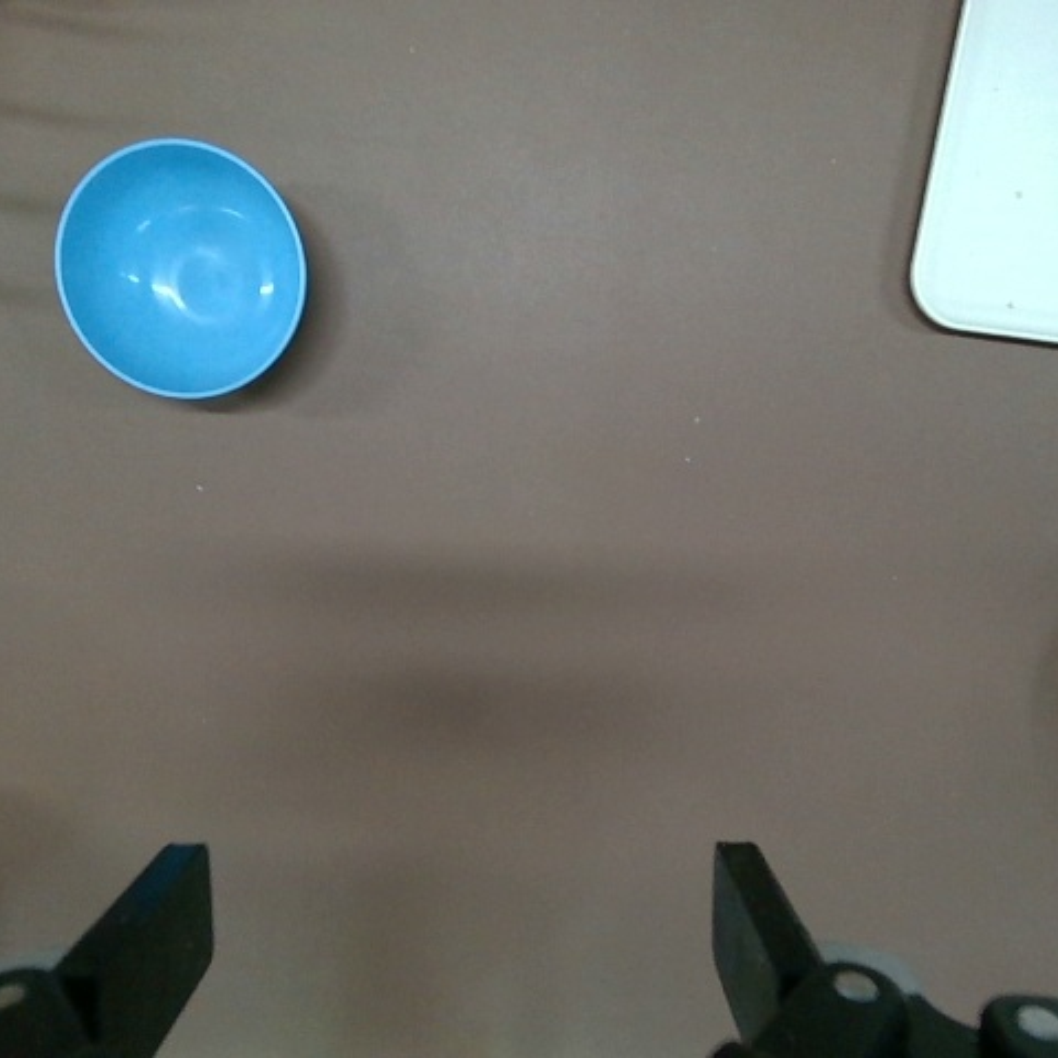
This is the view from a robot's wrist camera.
The span of the blue bowl at (x=181, y=258) from edge to edge is 5.2 inches.
